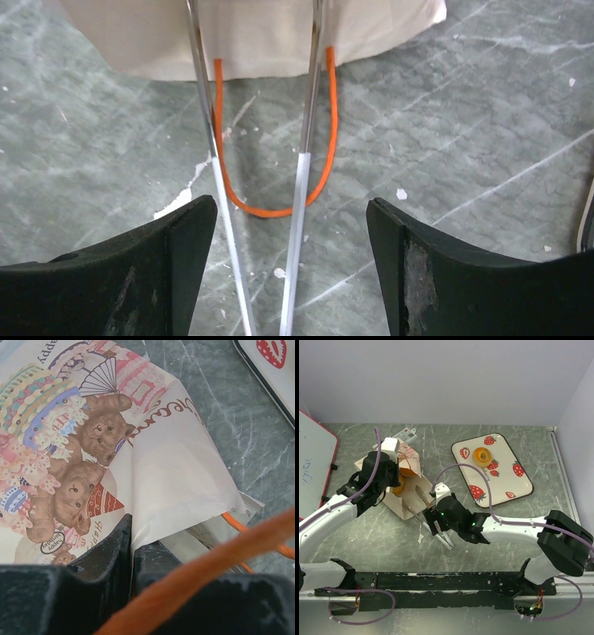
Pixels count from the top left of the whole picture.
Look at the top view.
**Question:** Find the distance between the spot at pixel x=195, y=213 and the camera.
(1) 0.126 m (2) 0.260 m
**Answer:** 1

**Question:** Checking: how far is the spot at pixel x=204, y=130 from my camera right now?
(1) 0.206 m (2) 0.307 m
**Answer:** 1

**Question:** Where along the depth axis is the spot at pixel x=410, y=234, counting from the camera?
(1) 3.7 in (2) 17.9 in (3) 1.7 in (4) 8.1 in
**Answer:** 1

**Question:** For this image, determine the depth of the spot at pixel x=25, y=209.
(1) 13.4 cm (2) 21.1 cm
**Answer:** 2

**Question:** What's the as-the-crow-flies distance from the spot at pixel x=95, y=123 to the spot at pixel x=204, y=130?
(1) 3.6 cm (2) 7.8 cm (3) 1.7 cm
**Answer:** 2

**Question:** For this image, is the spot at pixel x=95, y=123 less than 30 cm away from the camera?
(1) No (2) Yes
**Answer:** 2

